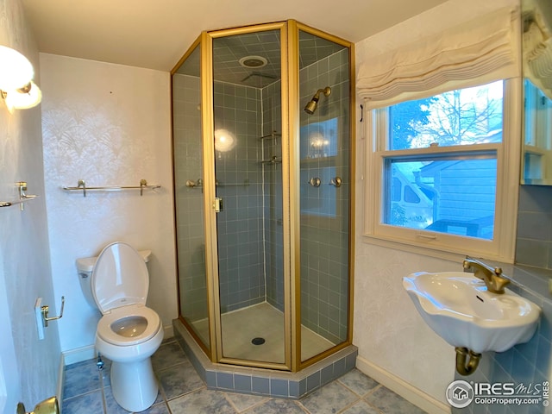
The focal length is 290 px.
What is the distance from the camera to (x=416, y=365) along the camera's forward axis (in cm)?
180

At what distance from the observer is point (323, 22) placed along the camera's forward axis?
5.77ft

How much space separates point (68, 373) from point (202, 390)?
107 cm

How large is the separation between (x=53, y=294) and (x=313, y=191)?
2018 millimetres

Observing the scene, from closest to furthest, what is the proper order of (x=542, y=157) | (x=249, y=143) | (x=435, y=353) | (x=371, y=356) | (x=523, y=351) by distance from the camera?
(x=523, y=351) → (x=542, y=157) → (x=435, y=353) → (x=371, y=356) → (x=249, y=143)

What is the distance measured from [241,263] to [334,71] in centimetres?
167

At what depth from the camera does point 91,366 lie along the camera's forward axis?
2.24 metres

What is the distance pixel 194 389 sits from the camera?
1970mm

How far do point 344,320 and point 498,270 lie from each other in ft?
4.25

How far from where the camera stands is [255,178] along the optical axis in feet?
8.27

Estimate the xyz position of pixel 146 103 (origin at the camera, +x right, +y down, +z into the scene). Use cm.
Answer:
(-109, -87, 245)

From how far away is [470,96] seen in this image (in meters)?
1.51

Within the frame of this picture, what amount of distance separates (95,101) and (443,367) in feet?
9.78

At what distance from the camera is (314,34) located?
1.85 metres

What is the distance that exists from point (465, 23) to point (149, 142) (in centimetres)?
230

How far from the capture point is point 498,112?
1.42 metres

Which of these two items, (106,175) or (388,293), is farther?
(106,175)

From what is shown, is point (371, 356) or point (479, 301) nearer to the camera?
point (479, 301)

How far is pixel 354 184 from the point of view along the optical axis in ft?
6.89

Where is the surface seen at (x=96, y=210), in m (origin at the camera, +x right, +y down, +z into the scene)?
(-1.43, 0.03, 2.31)

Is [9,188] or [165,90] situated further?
[165,90]

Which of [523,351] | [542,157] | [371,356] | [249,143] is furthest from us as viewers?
[249,143]

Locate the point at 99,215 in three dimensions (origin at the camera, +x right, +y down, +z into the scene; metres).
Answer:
(-1.41, 0.07, 2.33)
